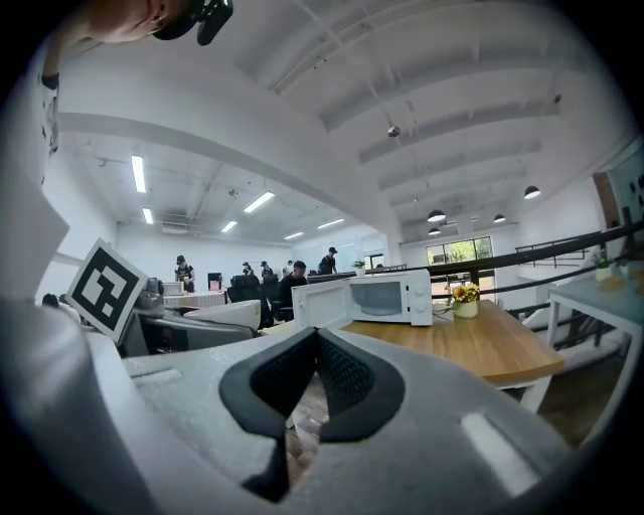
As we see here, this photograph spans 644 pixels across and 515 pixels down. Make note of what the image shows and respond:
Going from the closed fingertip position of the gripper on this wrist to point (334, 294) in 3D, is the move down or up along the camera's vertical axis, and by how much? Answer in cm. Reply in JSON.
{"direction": "down", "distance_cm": 14.9}

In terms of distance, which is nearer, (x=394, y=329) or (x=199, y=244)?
(x=394, y=329)

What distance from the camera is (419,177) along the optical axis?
362.1 cm

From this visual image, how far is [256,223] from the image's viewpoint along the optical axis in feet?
18.068

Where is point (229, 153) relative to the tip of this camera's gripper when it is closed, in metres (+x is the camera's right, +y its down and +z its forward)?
(-0.851, -1.019, 1.048)

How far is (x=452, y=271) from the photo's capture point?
31.94 inches

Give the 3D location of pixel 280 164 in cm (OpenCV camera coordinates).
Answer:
(-45.0, -101.5, 152.2)

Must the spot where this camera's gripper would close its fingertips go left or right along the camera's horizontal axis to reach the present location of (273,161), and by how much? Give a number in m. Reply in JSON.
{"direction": "left", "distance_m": 0.505}

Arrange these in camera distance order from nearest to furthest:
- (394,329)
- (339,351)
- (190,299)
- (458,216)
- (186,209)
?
(339,351), (394,329), (190,299), (186,209), (458,216)

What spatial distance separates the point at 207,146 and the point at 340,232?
5194 mm

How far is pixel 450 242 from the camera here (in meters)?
4.716

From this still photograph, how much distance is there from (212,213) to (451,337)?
19.983 ft

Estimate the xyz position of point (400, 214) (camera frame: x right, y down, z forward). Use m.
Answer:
(3.180, -1.607, 5.509)

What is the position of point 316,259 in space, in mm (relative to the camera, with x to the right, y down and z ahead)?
(-160, 143, 5784)

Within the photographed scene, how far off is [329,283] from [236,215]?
5.224 m

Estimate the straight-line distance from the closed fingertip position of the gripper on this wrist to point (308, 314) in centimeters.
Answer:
55.7

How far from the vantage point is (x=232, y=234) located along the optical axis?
5497 mm

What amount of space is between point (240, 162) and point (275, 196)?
118.89 inches

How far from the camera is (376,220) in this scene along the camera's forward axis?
380.3 centimetres

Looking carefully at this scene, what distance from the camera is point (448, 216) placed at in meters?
4.766

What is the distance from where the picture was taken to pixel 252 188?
12.140 ft

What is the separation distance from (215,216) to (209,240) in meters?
0.958

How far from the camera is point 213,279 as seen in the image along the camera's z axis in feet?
11.859

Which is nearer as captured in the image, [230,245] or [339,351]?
[339,351]

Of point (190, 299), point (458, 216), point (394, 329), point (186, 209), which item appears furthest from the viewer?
point (458, 216)

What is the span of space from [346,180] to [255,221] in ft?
13.158
